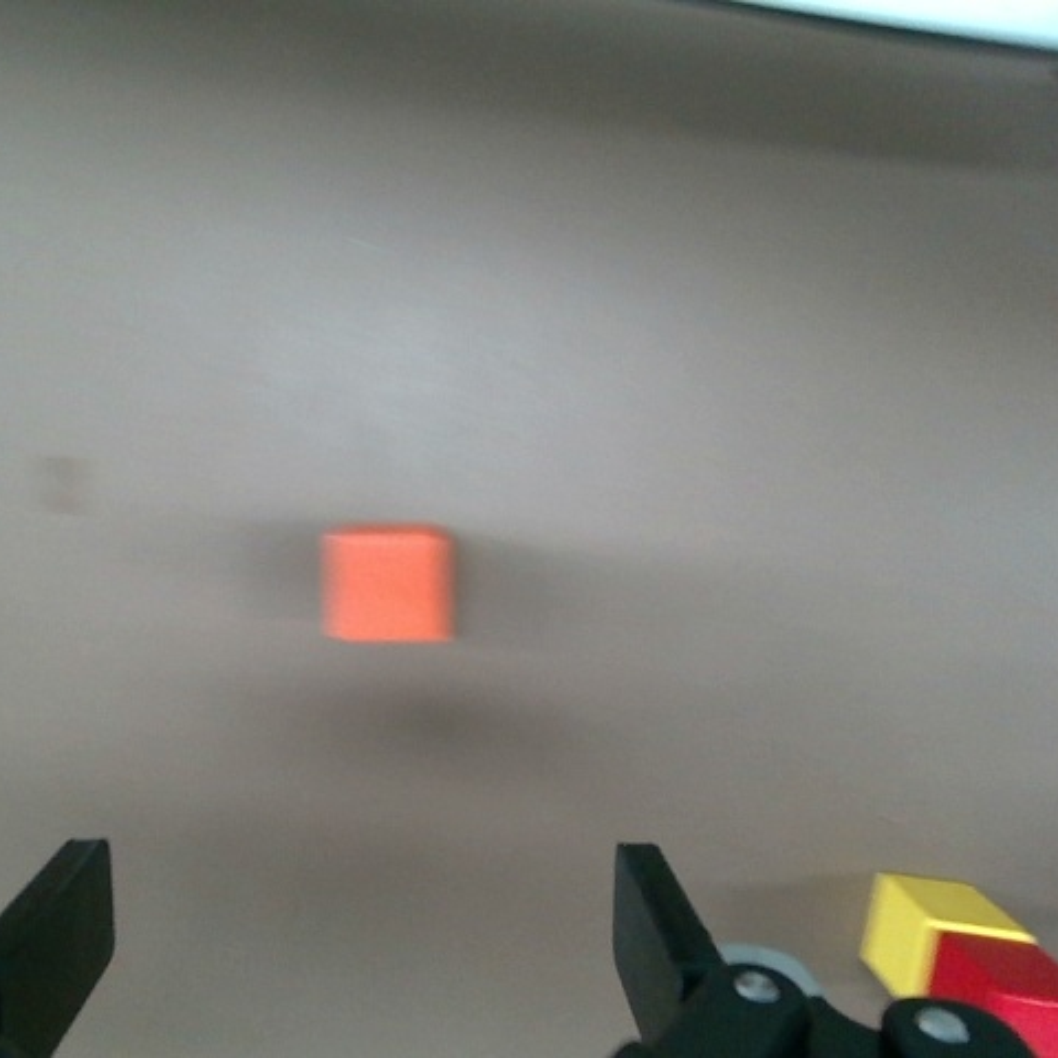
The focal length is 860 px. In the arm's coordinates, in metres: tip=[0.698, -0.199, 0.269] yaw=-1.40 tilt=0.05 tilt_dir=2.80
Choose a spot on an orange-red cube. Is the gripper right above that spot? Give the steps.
Orange-red cube: at (384, 571)
Spot straight below the gripper: (409, 609)
Error right in the picture ≈ -0.010 m
Error up in the picture ≈ 0.018 m
Picture right, in the arm's axes = (cos(yaw), sin(yaw)) = (cos(-1.40), sin(-1.40)) = (0.170, -0.985)
Picture up, in the arm's axes = (-sin(yaw), cos(yaw)) = (0.985, 0.170)
Move = error right × picture right + error up × picture up = -0.010 × (0.170, -0.985) + 0.018 × (0.985, 0.170) = (0.016, 0.013) m
New position = tip + move = (0.698, -0.199) + (0.016, 0.013) = (0.714, -0.186) m
Distance to move = √(0.016² + 0.013²) = 0.021 m
Lined up (within 0.02 m)? 0.021 ≥ 0.02, so no
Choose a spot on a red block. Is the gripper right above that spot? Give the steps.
Red block: at (1008, 979)
Spot straight below the gripper: (409, 609)
Error right in the picture ≈ 0.261 m
Error up in the picture ≈ -0.160 m
Picture right, in the arm's axes = (cos(yaw), sin(yaw)) = (cos(-1.40), sin(-1.40)) = (0.170, -0.985)
Picture up, in the arm's axes = (-sin(yaw), cos(yaw)) = (0.985, 0.170)
Move = error right × picture right + error up × picture up = 0.261 × (0.170, -0.985) + (-0.160) × (0.985, 0.170) = (-0.113, -0.284) m
New position = tip + move = (0.698, -0.199) + (-0.113, -0.284) = (0.585, -0.483) m
Distance to move = √((-0.113)² + (-0.284)²) = 0.306 m
Lined up (within 0.02 m)? 0.306 ≥ 0.02, so no
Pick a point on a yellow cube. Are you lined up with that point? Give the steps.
Yellow cube: at (913, 909)
Spot straight below the gripper: (409, 609)
Error right in the picture ≈ 0.245 m
Error up in the picture ≈ -0.155 m
Picture right, in the arm's axes = (cos(yaw), sin(yaw)) = (cos(-1.40), sin(-1.40)) = (0.170, -0.985)
Picture up, in the arm's axes = (-sin(yaw), cos(yaw)) = (0.985, 0.170)
Move = error right × picture right + error up × picture up = 0.245 × (0.170, -0.985) + (-0.155) × (0.985, 0.170) = (-0.111, -0.268) m
New position = tip + move = (0.698, -0.199) + (-0.111, -0.268) = (0.587, -0.467) m
Distance to move = √((-0.111)² + (-0.268)²) = 0.290 m
Lined up (within 0.02 m)? 0.290 ≥ 0.02, so no
